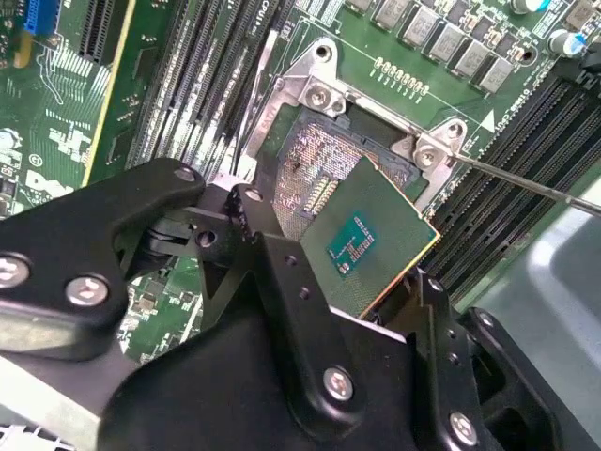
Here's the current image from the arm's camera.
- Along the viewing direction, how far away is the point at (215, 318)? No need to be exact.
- 10cm
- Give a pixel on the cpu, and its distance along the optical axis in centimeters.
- (377, 235), 12cm
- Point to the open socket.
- (309, 155)
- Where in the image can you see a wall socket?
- I don't see a wall socket.
